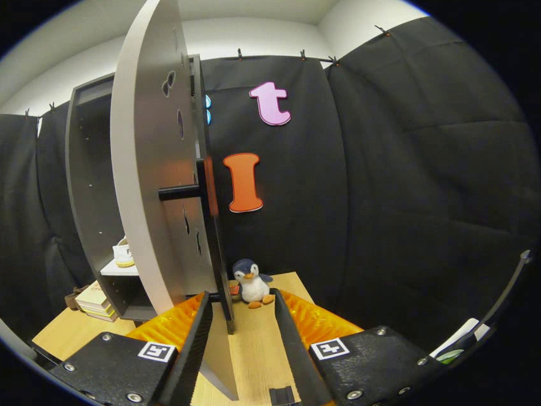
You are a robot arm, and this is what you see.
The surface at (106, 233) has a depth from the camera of 20.0 inches.
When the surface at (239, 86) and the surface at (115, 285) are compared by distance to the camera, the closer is the surface at (115, 285).
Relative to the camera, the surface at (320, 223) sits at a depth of 42.4 inches.
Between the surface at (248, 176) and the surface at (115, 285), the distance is 30.4 inches.
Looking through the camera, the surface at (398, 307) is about 31.4 inches away.
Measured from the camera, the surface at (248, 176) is 38.5 inches away.
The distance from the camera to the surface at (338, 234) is 43.4 inches.
